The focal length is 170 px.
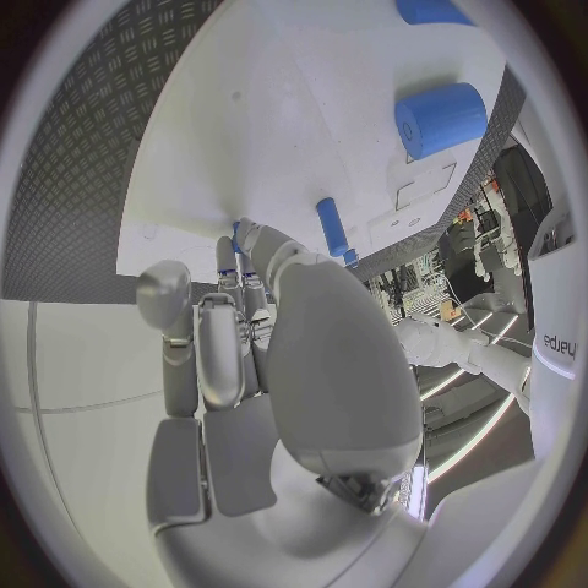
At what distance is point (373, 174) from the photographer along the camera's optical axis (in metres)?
0.12

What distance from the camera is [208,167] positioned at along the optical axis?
0.08 m

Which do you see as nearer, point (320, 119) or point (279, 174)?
point (320, 119)

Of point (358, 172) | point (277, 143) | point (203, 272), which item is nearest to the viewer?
point (277, 143)

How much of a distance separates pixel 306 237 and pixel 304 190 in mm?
74

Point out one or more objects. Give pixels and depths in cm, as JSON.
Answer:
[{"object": "upright peg", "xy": [332, 226], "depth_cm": 12.9}]

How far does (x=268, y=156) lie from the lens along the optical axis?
9.1cm

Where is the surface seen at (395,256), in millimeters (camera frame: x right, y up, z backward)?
(320, 89, -430)

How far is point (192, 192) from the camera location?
0.312ft

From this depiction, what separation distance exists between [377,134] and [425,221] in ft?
0.80

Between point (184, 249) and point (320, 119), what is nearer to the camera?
point (320, 119)

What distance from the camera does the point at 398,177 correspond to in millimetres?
120

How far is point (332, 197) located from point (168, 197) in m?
0.14

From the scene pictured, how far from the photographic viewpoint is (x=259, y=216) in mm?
142

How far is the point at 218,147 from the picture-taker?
75 millimetres

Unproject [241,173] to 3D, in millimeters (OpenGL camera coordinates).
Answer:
(-31, 64, -96)

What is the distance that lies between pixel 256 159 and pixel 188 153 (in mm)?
42

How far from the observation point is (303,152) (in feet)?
0.31
